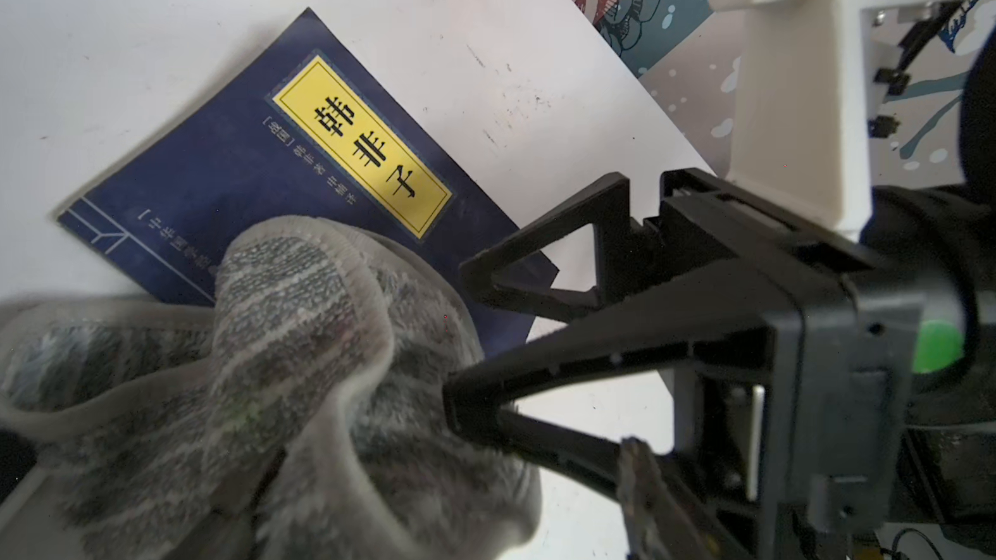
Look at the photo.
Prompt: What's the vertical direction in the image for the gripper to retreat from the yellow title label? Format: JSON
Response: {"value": "down"}

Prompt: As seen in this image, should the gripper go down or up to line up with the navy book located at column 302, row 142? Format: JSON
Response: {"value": "up"}

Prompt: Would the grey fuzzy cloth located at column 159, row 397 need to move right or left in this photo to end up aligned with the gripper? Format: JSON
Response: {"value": "right"}

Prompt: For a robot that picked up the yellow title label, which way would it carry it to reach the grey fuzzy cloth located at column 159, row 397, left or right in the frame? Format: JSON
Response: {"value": "left"}

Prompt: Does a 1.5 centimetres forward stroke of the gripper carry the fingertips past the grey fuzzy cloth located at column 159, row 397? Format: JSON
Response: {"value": false}

